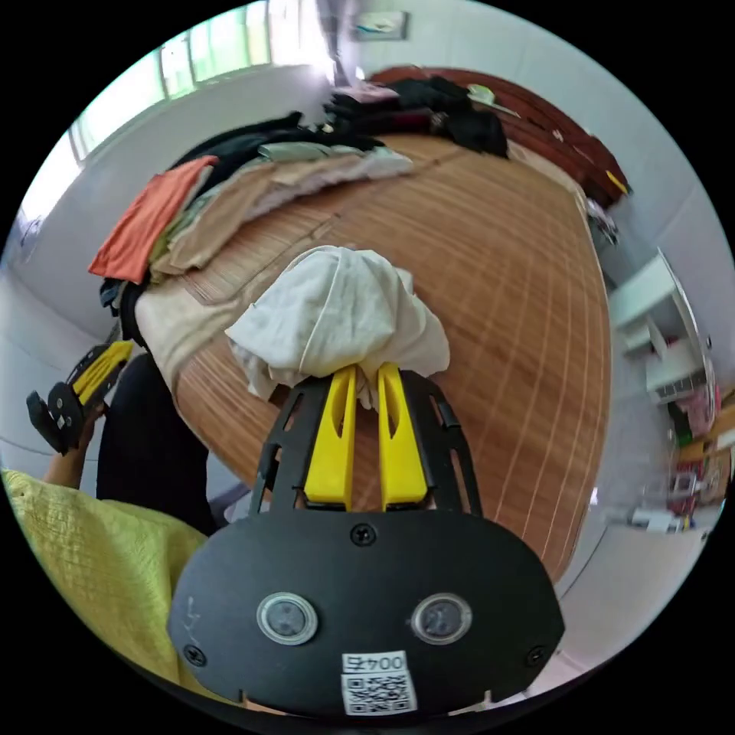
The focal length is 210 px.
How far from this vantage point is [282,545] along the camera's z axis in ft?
0.133

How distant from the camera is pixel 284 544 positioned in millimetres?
41

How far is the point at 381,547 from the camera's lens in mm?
42

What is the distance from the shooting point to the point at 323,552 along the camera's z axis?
40mm

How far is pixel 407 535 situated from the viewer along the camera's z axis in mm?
44
